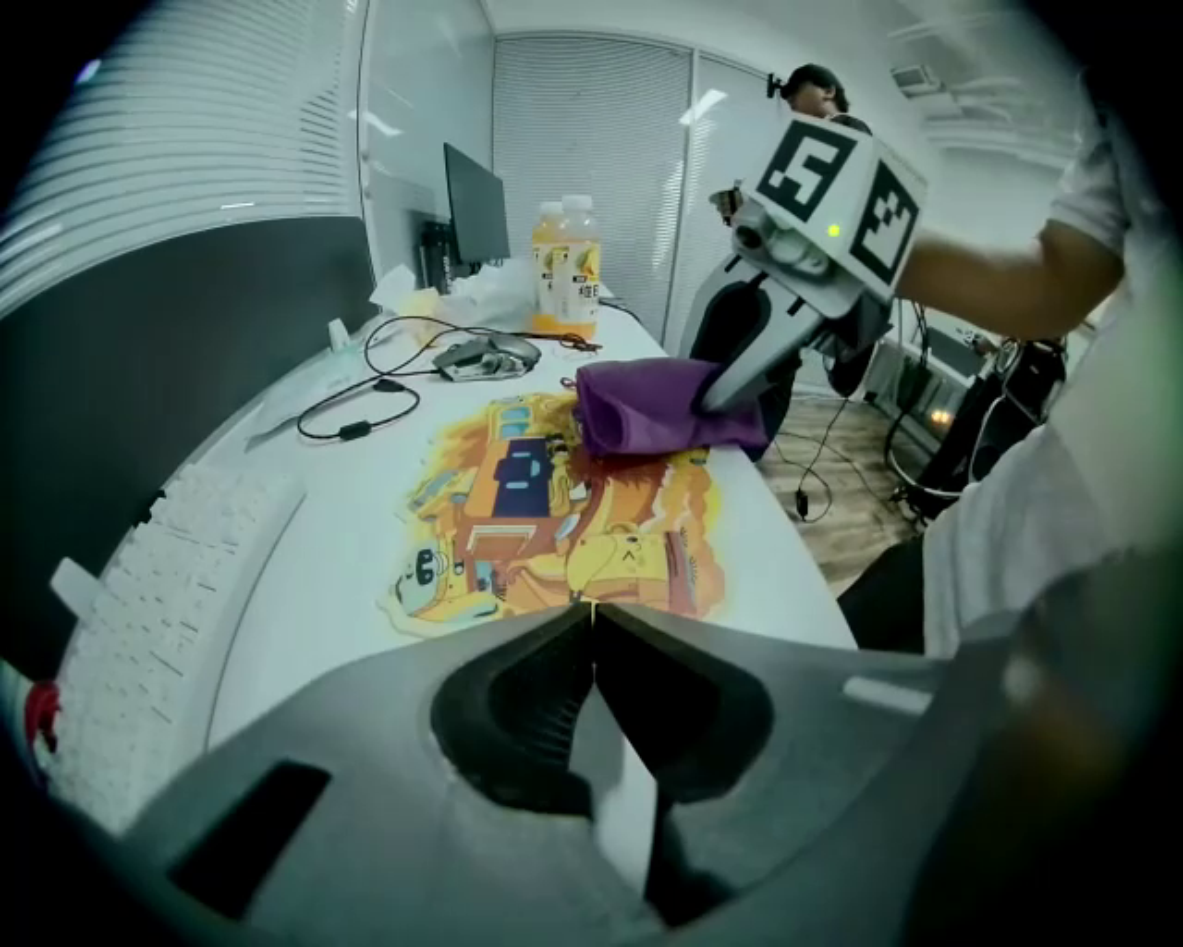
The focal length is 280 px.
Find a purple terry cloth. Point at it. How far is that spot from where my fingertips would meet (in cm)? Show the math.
Where the fingertips would meet: at (611, 596), depth: about 11.0 cm
Purple terry cloth: at (634, 405), depth: about 17.5 cm
Forward = object depth - fingertip depth = 17.5 - 11.0 = 6.5 cm
Right of the fingertips: about 2.0 cm
Down from the fingertips: about -9.3 cm
Distance = sqrt(forward^2 + right^2 + down^2) = sqrt(6.5^2 + 2.0^2 + (-9.3)^2) = 11.5 cm
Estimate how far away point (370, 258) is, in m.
0.433
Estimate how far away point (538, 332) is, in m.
0.409
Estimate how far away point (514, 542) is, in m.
0.137
